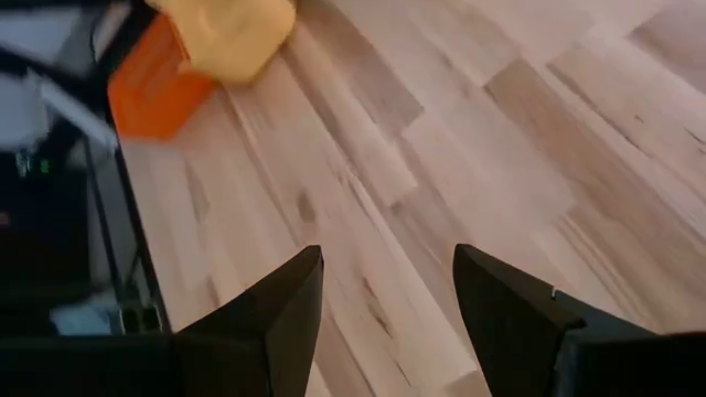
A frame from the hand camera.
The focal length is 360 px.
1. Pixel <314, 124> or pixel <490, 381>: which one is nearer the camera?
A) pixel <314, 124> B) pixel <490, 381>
B
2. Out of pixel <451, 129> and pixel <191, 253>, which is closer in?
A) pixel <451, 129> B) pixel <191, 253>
A
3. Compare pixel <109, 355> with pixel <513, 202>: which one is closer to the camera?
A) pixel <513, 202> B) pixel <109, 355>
B
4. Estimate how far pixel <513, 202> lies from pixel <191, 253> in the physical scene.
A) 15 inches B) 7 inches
A
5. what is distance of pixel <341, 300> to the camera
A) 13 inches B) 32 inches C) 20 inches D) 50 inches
A
